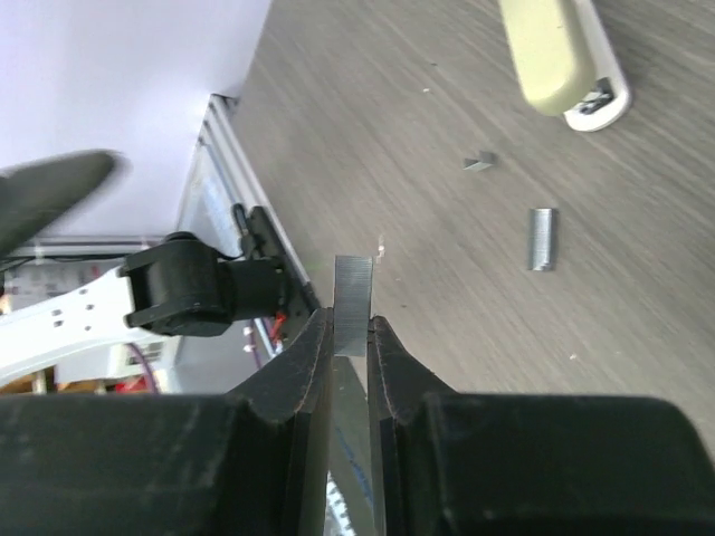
nearer of the staples seen at 354,285 and the surface at 571,424: the surface at 571,424
the surface at 688,175 depth from viewpoint: 19.5 cm
the surface at 275,144 distance from viewpoint: 48.2 cm
distance from camera to the surface at 208,329: 40.6 cm
the surface at 689,161 depth value: 19.4 cm
distance from camera to the surface at 494,211: 27.4 cm
the surface at 210,149 observed depth: 62.6 cm
